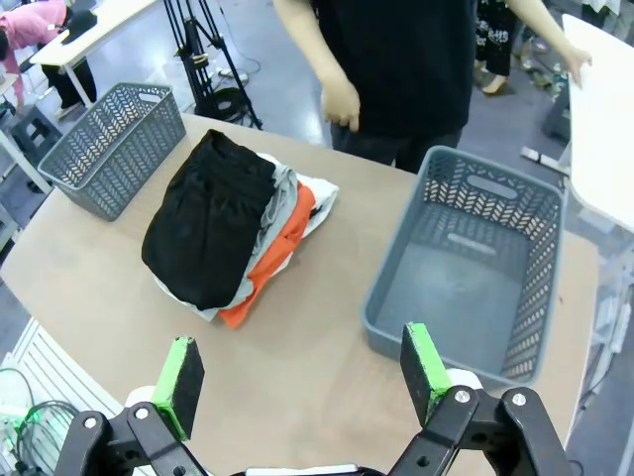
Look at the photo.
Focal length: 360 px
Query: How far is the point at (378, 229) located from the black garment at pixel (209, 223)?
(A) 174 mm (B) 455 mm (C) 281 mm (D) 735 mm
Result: (C) 281 mm
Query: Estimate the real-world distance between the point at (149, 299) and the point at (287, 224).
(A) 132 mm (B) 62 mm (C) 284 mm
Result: (C) 284 mm
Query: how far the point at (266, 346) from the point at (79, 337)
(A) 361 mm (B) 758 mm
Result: (A) 361 mm
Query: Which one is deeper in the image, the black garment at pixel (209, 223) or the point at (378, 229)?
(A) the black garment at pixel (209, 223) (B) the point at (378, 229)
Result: (B) the point at (378, 229)
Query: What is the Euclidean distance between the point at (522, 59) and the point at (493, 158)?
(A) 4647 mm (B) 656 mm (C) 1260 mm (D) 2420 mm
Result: (C) 1260 mm
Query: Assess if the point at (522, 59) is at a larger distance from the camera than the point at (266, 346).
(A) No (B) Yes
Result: (B) Yes
